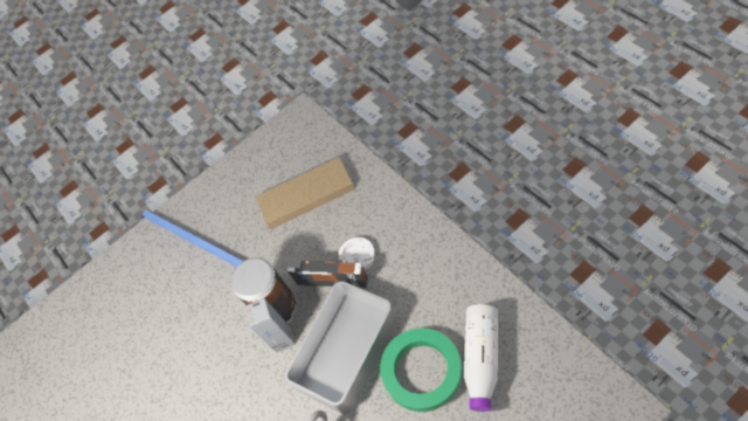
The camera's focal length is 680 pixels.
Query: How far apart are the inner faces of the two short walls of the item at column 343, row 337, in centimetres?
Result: Approximately 16 cm
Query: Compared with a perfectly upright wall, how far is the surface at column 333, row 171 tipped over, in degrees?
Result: Approximately 90 deg
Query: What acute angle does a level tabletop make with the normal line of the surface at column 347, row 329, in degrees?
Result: Approximately 90 deg
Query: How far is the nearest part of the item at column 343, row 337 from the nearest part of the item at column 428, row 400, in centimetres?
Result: Approximately 1 cm
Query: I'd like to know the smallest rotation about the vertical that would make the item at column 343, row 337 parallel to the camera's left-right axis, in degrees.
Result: Approximately 62 deg
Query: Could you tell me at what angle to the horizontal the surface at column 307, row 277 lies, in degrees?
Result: Approximately 89 deg
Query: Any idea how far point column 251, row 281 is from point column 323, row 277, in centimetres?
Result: Approximately 12 cm
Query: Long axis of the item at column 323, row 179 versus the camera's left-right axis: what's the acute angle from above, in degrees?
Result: Approximately 23 deg
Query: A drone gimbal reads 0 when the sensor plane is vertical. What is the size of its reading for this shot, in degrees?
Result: Approximately 58 deg
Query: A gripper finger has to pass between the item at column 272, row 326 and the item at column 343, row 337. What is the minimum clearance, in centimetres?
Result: Approximately 3 cm
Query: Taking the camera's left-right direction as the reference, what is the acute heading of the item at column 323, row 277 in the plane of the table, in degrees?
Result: Approximately 7 deg
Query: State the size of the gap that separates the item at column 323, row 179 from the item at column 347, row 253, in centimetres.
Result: Approximately 9 cm
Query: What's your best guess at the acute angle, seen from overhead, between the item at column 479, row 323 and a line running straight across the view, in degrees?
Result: Approximately 84 deg
